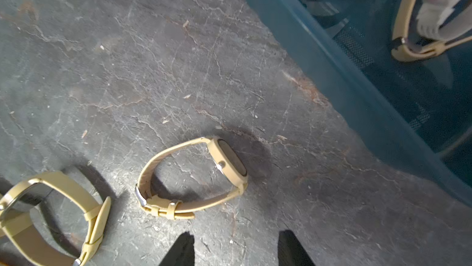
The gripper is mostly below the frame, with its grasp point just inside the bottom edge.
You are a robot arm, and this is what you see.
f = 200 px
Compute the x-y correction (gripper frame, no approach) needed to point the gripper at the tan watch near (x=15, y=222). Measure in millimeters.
154 to the left / 28 down
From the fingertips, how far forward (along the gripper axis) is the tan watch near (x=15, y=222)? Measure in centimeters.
3.8
